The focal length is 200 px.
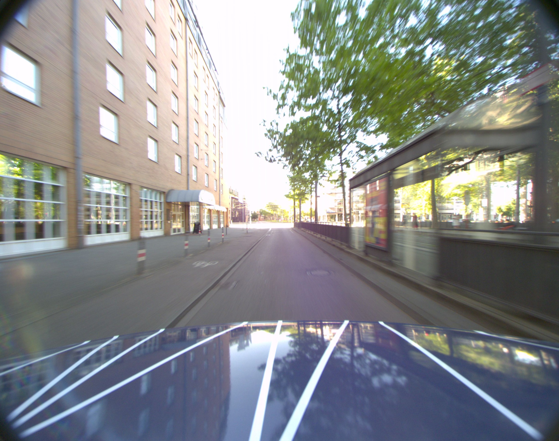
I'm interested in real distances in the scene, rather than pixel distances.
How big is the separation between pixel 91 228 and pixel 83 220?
85 centimetres

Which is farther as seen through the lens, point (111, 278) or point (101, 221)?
point (101, 221)

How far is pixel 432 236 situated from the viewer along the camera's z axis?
15149 mm

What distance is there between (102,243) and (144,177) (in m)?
5.35

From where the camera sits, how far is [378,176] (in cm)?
508

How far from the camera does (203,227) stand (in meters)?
25.4

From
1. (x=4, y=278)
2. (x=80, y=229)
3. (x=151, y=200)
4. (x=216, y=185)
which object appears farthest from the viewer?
(x=216, y=185)

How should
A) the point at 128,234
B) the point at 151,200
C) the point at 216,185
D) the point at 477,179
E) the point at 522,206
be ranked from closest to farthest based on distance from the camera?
the point at 128,234, the point at 151,200, the point at 216,185, the point at 477,179, the point at 522,206

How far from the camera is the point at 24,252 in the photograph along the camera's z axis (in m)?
7.58

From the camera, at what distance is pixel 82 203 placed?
31.4 ft

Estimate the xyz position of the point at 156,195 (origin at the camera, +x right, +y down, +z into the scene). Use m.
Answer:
(-10.62, -2.32, 16.74)

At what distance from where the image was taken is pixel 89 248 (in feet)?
32.8

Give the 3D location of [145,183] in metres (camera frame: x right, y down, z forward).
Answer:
(-9.70, -2.84, 14.05)

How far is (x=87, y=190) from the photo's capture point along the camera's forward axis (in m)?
10.1

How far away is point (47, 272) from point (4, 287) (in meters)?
1.28

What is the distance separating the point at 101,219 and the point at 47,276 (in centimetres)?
652

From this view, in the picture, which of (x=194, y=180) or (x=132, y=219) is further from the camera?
(x=194, y=180)

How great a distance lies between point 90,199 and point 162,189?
4.54 meters

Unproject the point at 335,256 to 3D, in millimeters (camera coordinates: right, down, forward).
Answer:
(2138, 1307, 7674)

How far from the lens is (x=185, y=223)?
20546 millimetres

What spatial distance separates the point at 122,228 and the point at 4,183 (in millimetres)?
5255

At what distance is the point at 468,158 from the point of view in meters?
4.42
